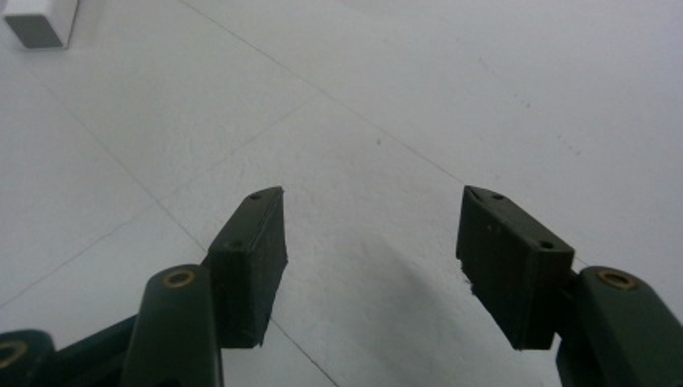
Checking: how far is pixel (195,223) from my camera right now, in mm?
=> 132mm
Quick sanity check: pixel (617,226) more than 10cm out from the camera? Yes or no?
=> yes
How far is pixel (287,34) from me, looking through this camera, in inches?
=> 8.0in
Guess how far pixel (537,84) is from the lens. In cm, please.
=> 19.6cm
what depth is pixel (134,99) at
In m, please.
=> 0.165m
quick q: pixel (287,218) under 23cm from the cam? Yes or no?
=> yes
